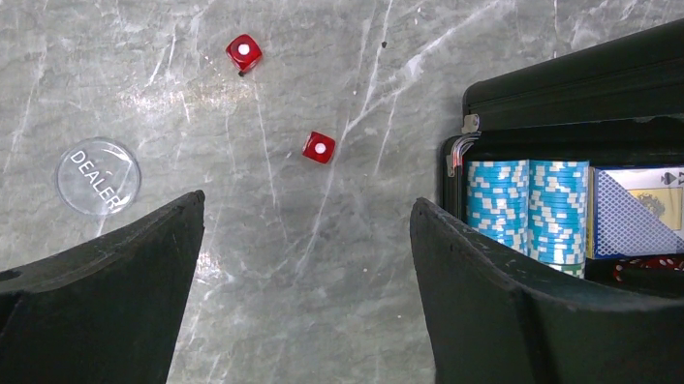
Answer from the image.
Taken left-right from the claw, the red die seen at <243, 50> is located 2 inches to the left.
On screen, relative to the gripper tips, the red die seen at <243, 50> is higher.
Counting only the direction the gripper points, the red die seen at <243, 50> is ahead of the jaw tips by 5 inches.
